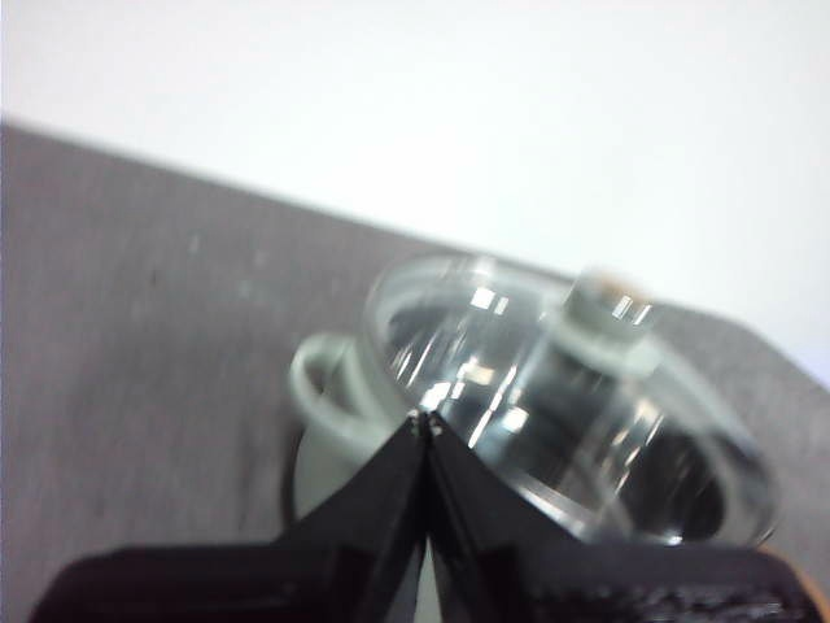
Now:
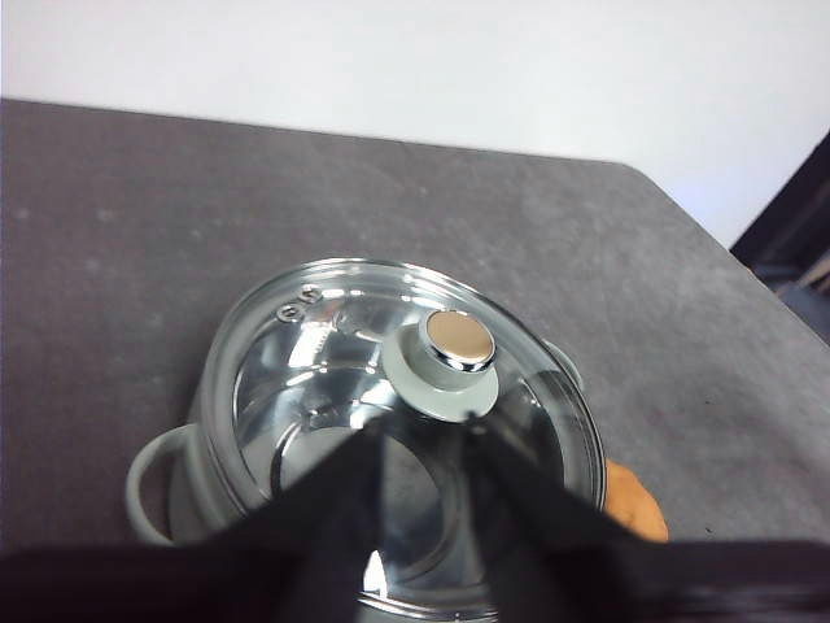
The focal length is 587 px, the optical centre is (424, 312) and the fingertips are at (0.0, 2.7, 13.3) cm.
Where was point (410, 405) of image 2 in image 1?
[572, 356]
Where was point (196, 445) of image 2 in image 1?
[355, 356]
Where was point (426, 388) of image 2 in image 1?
[590, 335]
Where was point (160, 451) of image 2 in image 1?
[319, 356]
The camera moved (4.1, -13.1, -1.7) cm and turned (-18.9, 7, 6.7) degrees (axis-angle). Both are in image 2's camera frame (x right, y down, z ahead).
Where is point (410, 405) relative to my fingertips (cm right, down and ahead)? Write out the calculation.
In image 1: (572, 356)
Lens distortion: small
With the camera's turn undone = (572, 356) rotated by (18.9, -7, -6.7) degrees = (494, 147)
Parallax in y = 147 - 405 = -258 px
Pixels from centre = 147 - 312 = -165 px
Depth = (focal length * move down - pixels from centre * move ahead) / parallax = (587 * (-13.1) - (-165) * (-1.7)) / (-258) = (-7689.7 - 280.5) / (-258) = -7970.2 / (-258) = 30.9 cm
Right of the camera = (x - centre x) * depth / focal length = (410 - 424) * 30.9 / 587 = -0.7 cm
Down from the camera = (y - centre y) * depth / focal length = (405 - 312) * 30.9 / 587 = 4.9 cm
Offset = (right, down, depth) - fingertips = (-0.7, 4.9, 30.9) - (0.0, 2.7, 13.3) = (-0.7, 2.2, 17.6) cm
Between the fingers? no
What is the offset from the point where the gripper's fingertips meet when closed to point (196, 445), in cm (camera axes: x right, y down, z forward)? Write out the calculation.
In image 1: (355, 356)
Lens distortion: small
With the camera's turn undone = (355, 356) rotated by (18.9, -7, -6.7) degrees = (271, 171)
Parallax in y = 171 - 445 = -274 px
Pixels from centre = 171 - 312 = -141 px
Depth = (focal length * move down - pixels from centre * move ahead) / parallax = (587 * (-13.1) - (-141) * (-1.7)) / (-274) = (-7689.7 - 239.7) / (-274) = -7929.4 / (-274) = 28.9 cm
Right of the camera = (x - centre x) * depth / focal length = (196 - 424) * 28.9 / 587 = -11.2 cm
Down from the camera = (y - centre y) * depth / focal length = (445 - 312) * 28.9 / 587 = 6.5 cm
Offset = (right, down, depth) - fingertips = (-11.2, 6.5, 28.9) - (0.0, 2.7, 13.3) = (-11.2, 3.8, 15.6) cm
Between the fingers? no
